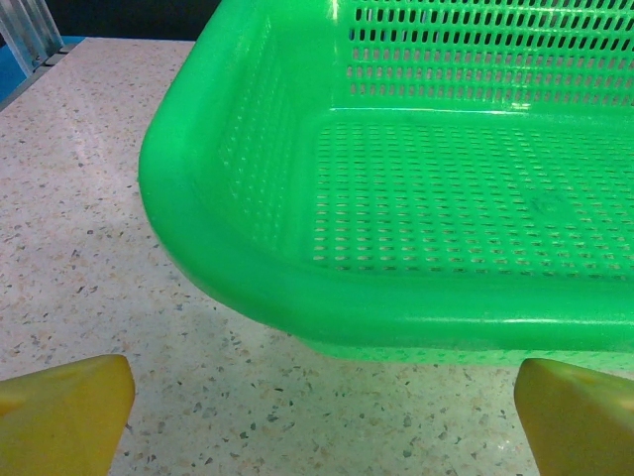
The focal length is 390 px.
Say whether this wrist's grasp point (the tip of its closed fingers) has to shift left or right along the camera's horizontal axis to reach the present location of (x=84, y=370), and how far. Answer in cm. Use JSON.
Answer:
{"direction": "left", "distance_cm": 5.0}

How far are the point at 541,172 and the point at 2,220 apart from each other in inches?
13.00

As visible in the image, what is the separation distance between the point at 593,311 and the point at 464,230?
0.431 feet

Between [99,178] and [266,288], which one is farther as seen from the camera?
[99,178]

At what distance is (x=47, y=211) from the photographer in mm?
225

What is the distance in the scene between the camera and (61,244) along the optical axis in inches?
8.19

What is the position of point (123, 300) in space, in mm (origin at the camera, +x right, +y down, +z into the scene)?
(-94, 31, 186)

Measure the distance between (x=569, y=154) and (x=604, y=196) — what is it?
0.044m

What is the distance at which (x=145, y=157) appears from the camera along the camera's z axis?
0.111 metres

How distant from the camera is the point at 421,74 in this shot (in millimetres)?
274

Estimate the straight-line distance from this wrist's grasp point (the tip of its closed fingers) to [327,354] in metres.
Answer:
0.077

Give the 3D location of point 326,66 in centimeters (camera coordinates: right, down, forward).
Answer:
(0.7, -11.9, 26.8)

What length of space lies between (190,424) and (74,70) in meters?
0.344

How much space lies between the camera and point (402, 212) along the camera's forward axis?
8.74 inches

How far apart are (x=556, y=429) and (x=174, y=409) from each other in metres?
0.132

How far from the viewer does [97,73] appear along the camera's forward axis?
34.3 cm

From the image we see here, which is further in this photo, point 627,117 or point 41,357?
point 627,117

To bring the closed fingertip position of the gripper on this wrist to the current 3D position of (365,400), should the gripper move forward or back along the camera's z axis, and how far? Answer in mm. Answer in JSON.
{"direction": "forward", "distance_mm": 64}

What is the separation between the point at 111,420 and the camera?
0.086 metres

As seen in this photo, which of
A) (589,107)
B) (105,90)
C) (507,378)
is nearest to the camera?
(507,378)

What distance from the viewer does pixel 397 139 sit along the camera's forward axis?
0.888 ft

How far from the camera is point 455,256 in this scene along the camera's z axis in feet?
0.659

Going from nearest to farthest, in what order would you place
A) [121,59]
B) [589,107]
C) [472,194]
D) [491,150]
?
1. [472,194]
2. [491,150]
3. [589,107]
4. [121,59]

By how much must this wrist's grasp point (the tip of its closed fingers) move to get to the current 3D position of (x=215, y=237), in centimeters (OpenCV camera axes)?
(-2.6, -3.4, 0.2)

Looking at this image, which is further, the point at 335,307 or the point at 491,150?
the point at 491,150

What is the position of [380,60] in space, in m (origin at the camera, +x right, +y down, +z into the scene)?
(0.045, -0.123, 0.268)

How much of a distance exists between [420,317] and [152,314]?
0.142 meters
